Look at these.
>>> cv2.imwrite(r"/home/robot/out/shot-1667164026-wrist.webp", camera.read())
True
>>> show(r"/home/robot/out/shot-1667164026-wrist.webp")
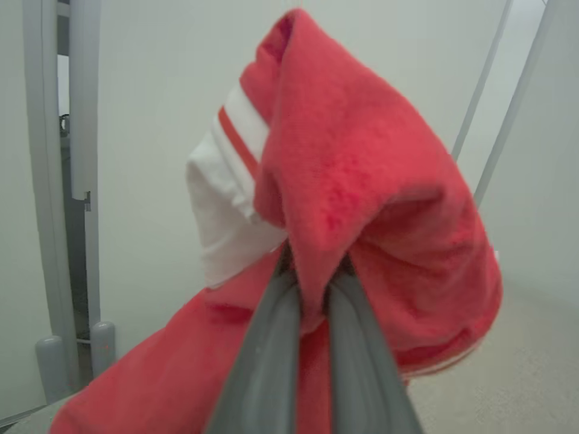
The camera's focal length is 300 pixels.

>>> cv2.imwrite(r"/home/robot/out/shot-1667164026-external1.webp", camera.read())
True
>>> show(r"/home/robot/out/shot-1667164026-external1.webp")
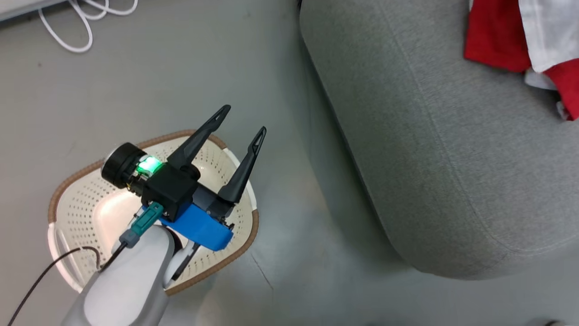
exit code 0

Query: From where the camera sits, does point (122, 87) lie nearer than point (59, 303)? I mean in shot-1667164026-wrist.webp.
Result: yes
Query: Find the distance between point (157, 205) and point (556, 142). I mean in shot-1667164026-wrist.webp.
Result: 100.8 cm
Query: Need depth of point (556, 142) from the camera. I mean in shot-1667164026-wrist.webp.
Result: 73.0 cm
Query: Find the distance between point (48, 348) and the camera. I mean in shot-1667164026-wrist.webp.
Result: 53.3 cm
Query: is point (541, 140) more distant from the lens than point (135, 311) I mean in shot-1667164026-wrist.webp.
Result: yes
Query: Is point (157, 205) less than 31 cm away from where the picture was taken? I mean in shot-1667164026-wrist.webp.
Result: no
